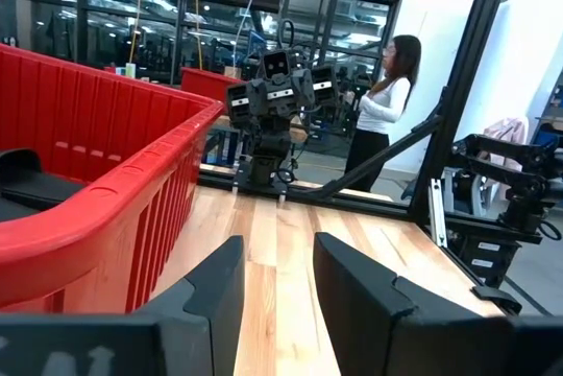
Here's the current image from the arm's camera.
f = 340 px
**Question:** how far left or right do the fingers have to go to be in line with the red bin seen at (69, 260)
I need it in centimeters.
**Answer:** left 5.9

